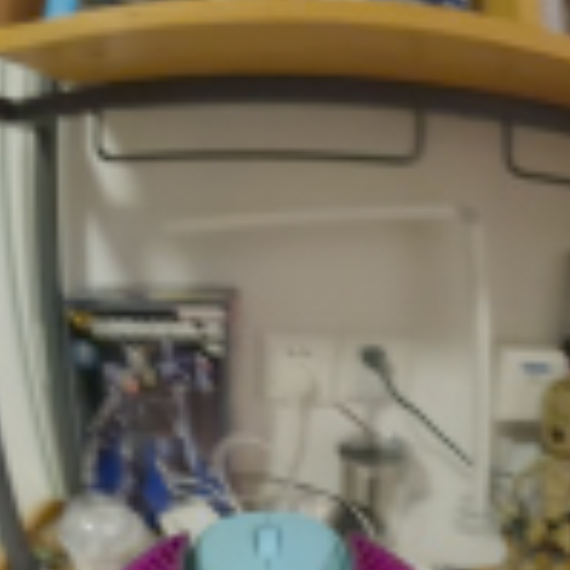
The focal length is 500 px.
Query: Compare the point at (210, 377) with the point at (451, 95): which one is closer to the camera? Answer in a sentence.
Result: That's the point at (451, 95).
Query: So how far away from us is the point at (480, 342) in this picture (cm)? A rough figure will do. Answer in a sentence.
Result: I'd estimate 51 cm.
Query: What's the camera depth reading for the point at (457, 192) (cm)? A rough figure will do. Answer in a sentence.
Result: I'd say 56 cm.
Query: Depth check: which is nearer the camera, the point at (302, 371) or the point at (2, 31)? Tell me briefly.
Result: Going with the point at (2, 31).
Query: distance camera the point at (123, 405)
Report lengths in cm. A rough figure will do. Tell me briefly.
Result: About 54 cm from the camera.
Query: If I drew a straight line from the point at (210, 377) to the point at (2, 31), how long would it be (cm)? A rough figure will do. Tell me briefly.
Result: About 40 cm apart.
